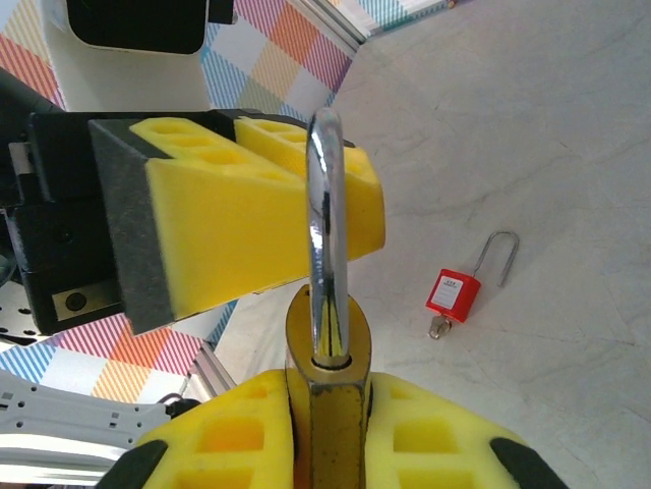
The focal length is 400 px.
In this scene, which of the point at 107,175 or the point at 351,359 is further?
the point at 107,175

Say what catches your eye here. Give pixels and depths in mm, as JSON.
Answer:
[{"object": "brass padlock", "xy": [329, 357], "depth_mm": 72}]

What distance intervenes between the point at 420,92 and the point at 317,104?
1.063ft

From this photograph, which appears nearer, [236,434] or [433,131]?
[236,434]

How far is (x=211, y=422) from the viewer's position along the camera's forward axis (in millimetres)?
70

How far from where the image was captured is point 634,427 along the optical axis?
0.884 feet

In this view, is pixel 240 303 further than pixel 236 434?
Yes

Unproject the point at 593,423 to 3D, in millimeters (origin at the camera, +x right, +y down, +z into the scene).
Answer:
(198, 128, 287)

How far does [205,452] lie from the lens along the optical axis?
2.45 inches

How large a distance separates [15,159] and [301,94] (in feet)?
2.621

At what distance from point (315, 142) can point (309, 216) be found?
1.2cm

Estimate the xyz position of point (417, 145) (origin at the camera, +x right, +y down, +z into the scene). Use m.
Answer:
(0.137, -0.142, 0.564)

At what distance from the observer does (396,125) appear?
62.2 cm

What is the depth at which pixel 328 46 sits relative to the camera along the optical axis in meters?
0.867

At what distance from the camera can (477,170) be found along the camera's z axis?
18.20 inches

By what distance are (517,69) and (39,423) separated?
64.8 centimetres

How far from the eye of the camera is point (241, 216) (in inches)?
3.12

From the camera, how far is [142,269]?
3.68 inches
